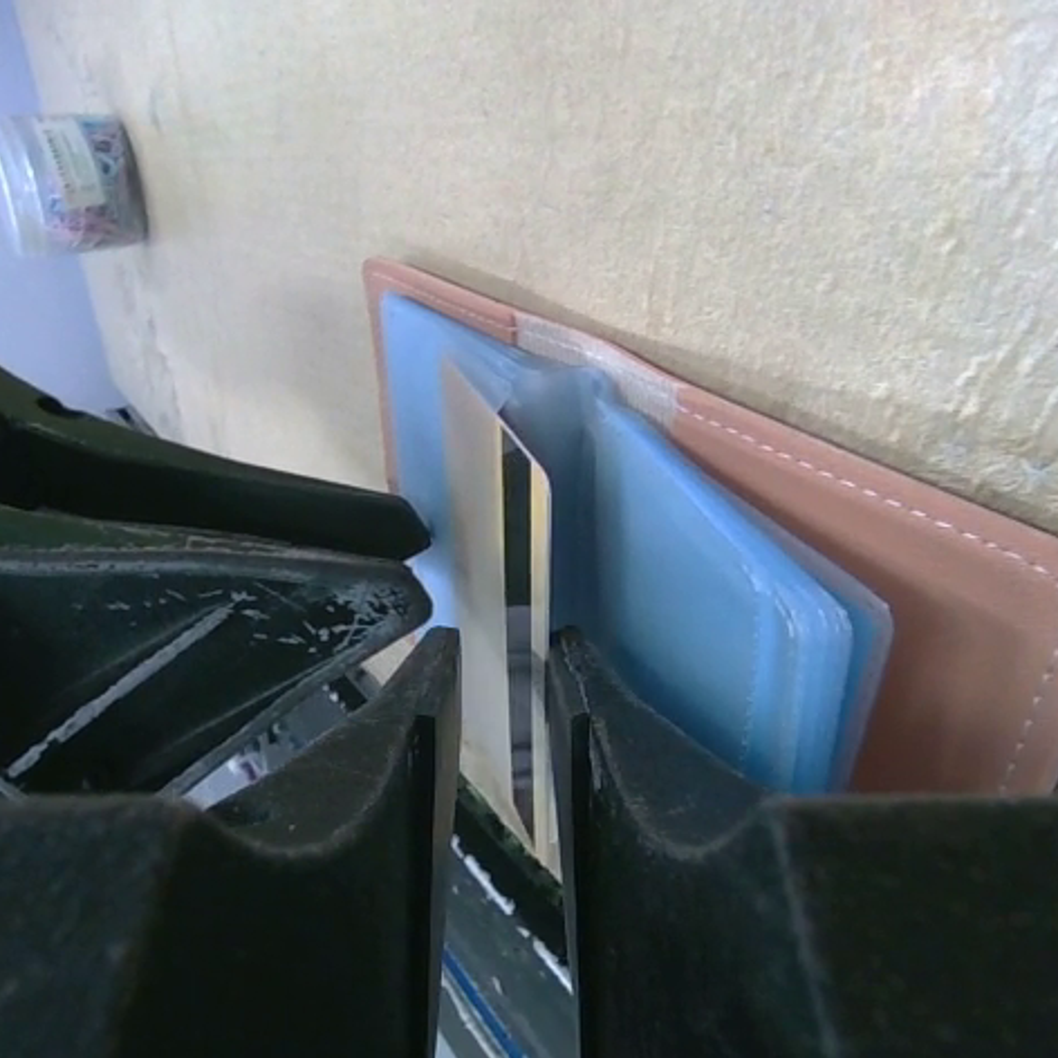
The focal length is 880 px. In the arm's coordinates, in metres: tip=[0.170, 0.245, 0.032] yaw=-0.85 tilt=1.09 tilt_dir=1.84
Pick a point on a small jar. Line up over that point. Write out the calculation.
Small jar: at (59, 175)
Where the gripper would land: (520, 638)
Offset right in the image ≈ -0.339 m
Offset up in the image ≈ 0.050 m
Image right, in the arm's axes = (cos(yaw), sin(yaw)) = (cos(-0.85), sin(-0.85)) = (0.660, -0.751)
Image up, in the arm's axes = (-sin(yaw), cos(yaw)) = (0.751, 0.660)
Move = offset right * image right + offset up * image up = -0.339 * (0.660, -0.751) + 0.050 * (0.751, 0.660) = (-0.186, 0.288) m
Goal = tip + move = (0.170, 0.245) + (-0.186, 0.288) = (-0.016, 0.533) m
Distance to move = sqrt((-0.186)^2 + 0.288^2) = 0.343 m
Lined up already (within 0.02 m)? 0.343 >= 0.02, so no
